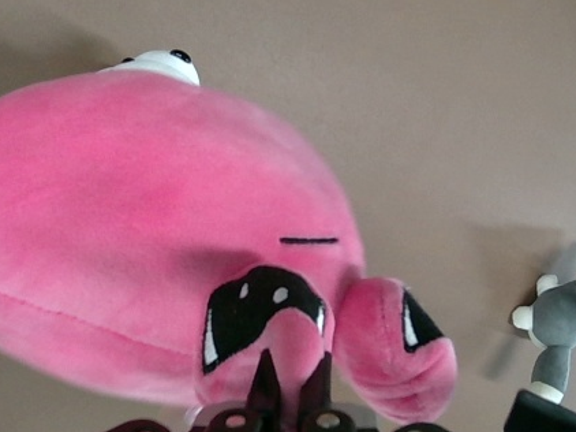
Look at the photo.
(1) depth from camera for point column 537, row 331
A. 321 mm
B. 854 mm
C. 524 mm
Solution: B.
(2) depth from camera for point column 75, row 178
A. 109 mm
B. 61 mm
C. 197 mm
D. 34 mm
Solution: C.
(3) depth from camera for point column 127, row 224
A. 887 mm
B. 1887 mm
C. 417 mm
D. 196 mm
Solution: D.
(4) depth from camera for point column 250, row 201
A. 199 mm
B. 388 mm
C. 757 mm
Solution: A.
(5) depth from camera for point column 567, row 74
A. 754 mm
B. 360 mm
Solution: A.
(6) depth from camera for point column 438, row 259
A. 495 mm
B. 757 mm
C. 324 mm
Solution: B.
